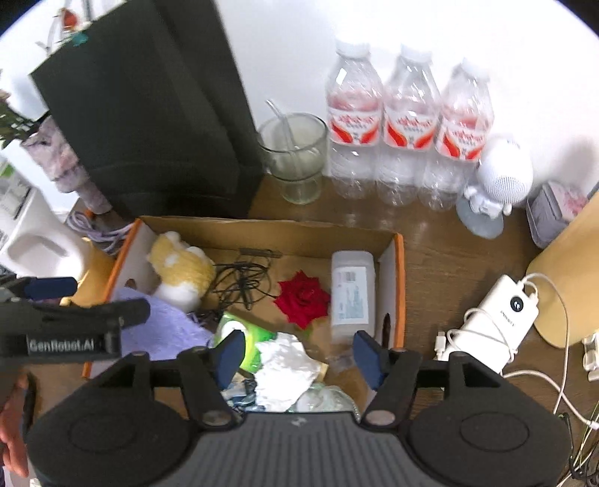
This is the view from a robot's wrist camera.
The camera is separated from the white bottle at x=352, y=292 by 0.252 m.
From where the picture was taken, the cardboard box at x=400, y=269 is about 0.250 m away.
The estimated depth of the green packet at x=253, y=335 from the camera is 0.289 m.
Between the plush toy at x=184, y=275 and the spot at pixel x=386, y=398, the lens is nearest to the spot at pixel x=386, y=398.
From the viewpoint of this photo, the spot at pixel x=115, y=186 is 0.349 m away.
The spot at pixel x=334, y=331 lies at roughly 0.250 m from the camera.
